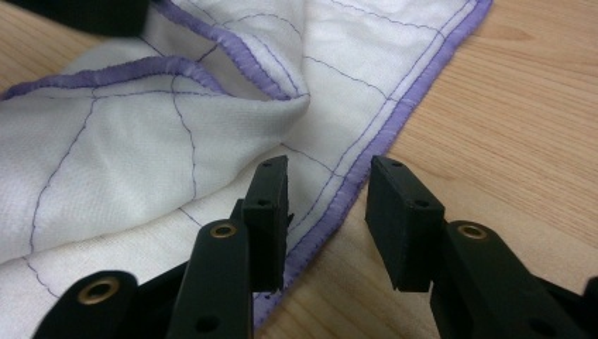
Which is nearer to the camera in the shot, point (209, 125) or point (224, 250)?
point (224, 250)

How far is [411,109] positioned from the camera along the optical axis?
5.17 inches

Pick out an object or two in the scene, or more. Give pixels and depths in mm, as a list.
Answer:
- purple hem (353, 184): 116 mm
- cloth (140, 163): 97 mm

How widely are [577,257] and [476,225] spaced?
0.195 ft

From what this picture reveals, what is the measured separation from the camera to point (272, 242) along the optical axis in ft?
0.231

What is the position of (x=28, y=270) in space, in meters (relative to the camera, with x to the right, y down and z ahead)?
(-0.095, 0.036, 0.108)

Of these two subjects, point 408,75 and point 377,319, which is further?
point 408,75

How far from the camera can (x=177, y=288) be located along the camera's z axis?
0.065m

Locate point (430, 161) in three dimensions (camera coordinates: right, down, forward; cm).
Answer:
(5.1, -0.3, 11.9)

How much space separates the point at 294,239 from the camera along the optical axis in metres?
0.107

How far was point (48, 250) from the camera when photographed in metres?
0.111

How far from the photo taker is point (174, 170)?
0.096 m

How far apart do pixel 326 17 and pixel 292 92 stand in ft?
0.287

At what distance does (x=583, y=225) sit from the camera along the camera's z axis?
0.103 metres

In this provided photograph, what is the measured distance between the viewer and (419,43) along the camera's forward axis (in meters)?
0.152

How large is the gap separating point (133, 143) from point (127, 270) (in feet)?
0.145

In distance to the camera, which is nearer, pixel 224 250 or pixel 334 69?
pixel 224 250

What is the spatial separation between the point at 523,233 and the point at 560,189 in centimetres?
2.4
